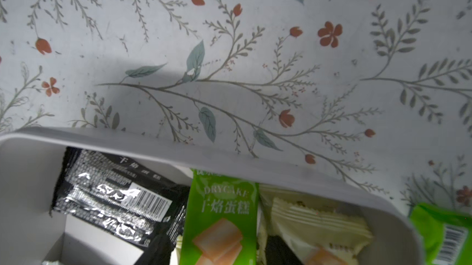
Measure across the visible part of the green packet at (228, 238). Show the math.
Physical size ≈ 4.3 cm
Endpoints: (183, 230), (256, 243)
Size in pixels = √((256 − 183)² + (243 − 230)²) = 74 px
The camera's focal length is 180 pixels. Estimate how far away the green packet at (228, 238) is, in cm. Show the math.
Distance = focal length × physical size / size in pixels = 180 × 4.3 / 74 = 10.5 cm
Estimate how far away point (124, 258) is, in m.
0.133
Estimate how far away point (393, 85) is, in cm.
12.9
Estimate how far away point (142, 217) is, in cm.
11.9
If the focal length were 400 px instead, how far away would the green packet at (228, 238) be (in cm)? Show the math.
Distance = focal length × physical size / size in pixels = 400 × 4.3 / 74 = 23.2 cm
